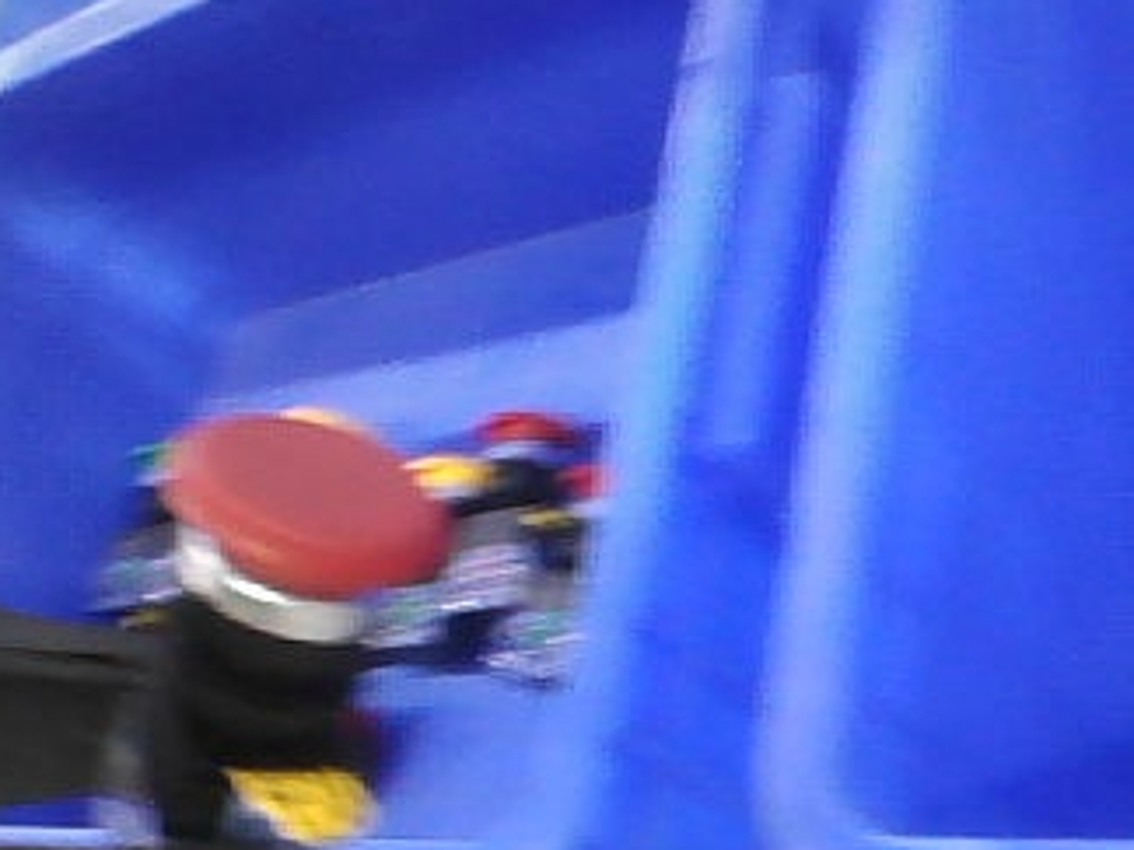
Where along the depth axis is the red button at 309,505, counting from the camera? The red button at 309,505 sits about 228 mm away.
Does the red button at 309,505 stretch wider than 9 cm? No
